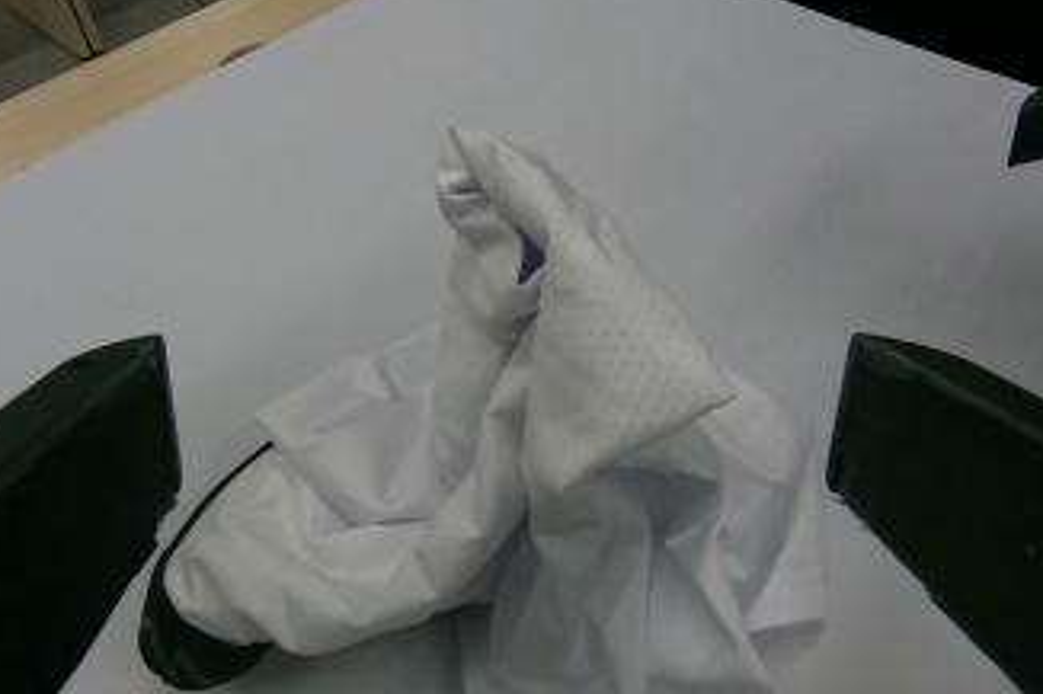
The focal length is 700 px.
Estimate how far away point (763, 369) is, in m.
0.275
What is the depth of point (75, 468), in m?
0.070
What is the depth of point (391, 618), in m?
0.142
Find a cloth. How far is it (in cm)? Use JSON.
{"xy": [535, 465], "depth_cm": 13.1}
